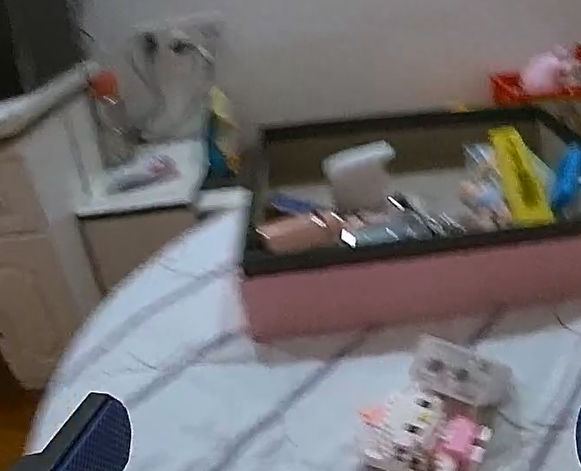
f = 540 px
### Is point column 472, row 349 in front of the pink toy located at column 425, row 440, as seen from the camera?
Nope

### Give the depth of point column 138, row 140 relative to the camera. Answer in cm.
151.2

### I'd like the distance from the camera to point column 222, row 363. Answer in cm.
31.0

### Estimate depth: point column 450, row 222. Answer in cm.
37.3

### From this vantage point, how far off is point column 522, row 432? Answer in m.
0.235

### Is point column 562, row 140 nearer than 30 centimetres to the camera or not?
Nope

